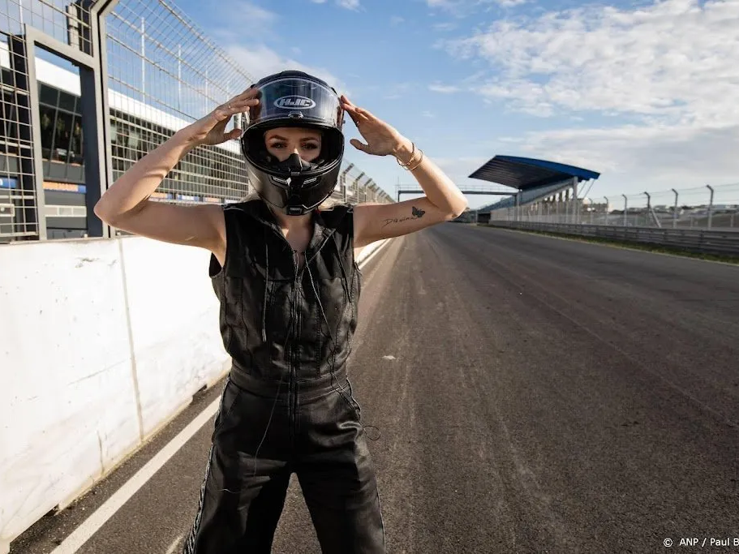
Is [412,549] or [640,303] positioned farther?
[640,303]

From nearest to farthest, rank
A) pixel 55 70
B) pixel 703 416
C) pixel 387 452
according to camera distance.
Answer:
1. pixel 387 452
2. pixel 703 416
3. pixel 55 70

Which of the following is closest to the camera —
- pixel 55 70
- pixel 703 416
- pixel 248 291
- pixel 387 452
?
pixel 248 291

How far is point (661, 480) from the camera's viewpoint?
3.09 meters

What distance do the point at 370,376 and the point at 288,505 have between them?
7.50 feet

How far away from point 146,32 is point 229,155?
224 cm

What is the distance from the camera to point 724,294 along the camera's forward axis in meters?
9.67

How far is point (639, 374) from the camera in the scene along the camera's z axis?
5104mm

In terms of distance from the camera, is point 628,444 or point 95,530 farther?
point 628,444

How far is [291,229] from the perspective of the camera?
6.22 feet

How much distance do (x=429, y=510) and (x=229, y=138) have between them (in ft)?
7.23

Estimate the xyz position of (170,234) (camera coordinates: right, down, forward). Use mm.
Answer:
(-742, -160, 1842)

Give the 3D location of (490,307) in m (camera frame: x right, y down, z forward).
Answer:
(2.10, 0.54, 8.72)

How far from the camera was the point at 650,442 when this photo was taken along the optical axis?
11.8 ft

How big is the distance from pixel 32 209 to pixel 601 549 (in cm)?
358

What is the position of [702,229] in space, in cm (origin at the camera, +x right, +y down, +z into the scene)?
(1365, -196, 2066)

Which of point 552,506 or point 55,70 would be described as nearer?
point 552,506

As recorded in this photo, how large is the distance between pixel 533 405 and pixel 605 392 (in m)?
0.82

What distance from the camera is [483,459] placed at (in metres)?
3.35

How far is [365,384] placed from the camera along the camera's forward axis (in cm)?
479

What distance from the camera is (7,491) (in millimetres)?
2284

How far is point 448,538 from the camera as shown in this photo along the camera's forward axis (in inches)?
99.0

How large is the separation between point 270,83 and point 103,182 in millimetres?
2173
